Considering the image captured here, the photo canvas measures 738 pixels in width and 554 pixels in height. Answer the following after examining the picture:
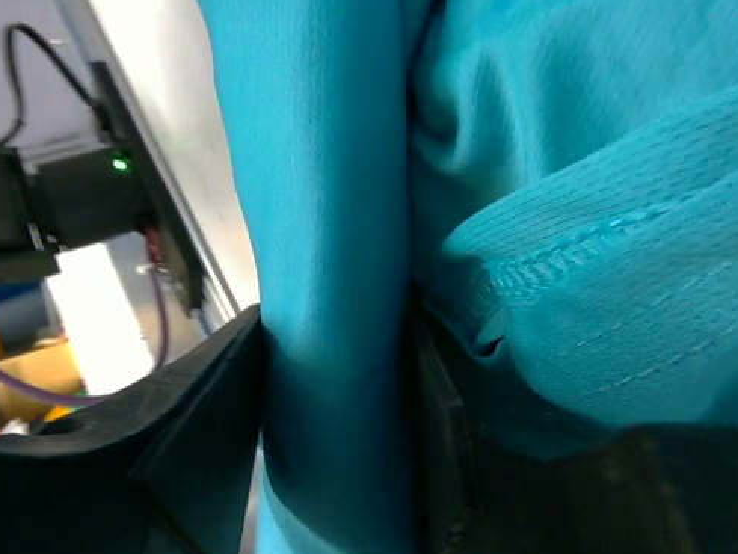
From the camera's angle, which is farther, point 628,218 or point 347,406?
point 347,406

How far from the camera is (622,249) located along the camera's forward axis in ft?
0.271

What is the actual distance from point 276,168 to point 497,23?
0.151ft

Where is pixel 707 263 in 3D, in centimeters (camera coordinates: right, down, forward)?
(4.3, -0.2, 7.5)

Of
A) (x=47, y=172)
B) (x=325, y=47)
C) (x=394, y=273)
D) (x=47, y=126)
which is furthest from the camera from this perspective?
(x=47, y=126)

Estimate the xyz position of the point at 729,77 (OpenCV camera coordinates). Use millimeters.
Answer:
(42, -23, 68)

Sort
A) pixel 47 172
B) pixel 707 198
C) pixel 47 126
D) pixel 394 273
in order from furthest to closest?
pixel 47 126 > pixel 47 172 > pixel 394 273 > pixel 707 198

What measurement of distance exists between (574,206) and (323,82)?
0.045 m

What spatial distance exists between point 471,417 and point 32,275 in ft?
1.211

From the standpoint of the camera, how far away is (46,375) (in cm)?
217.6

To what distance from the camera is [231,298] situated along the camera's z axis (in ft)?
1.077

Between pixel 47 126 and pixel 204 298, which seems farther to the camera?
pixel 47 126

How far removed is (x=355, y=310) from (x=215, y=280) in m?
0.246

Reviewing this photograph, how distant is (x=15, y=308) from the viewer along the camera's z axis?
2373 mm

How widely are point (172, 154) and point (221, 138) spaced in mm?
101

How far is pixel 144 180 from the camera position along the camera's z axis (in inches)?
15.04

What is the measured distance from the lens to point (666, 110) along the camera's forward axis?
7.5 centimetres

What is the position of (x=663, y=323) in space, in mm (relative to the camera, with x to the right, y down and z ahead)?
(42, 7, 85)

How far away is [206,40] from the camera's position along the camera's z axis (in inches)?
8.96

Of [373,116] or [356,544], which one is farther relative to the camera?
[356,544]

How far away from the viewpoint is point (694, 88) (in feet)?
0.234

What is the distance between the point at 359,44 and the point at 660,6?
46 mm

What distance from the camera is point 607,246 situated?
0.085 m
